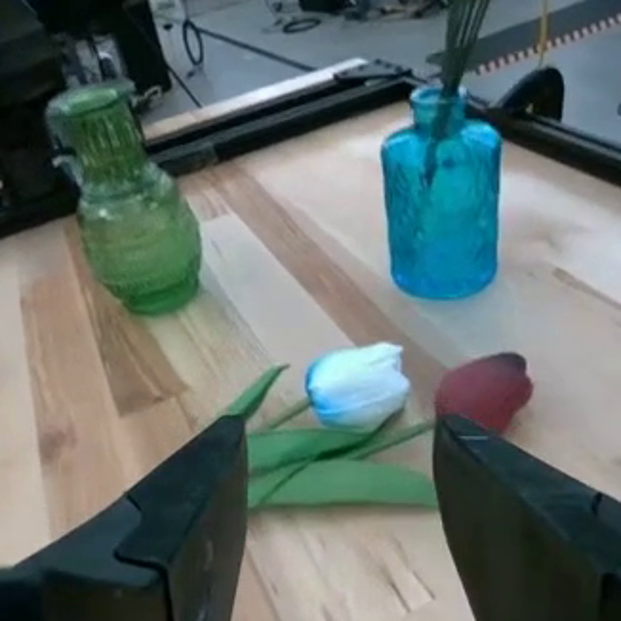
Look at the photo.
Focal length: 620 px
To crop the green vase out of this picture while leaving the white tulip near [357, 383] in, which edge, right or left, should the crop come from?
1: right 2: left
2
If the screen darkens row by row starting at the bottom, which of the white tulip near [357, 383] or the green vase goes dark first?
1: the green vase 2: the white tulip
2
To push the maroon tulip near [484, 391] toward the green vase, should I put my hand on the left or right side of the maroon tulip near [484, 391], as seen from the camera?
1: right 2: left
1
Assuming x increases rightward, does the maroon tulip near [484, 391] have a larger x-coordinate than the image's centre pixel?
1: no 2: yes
2
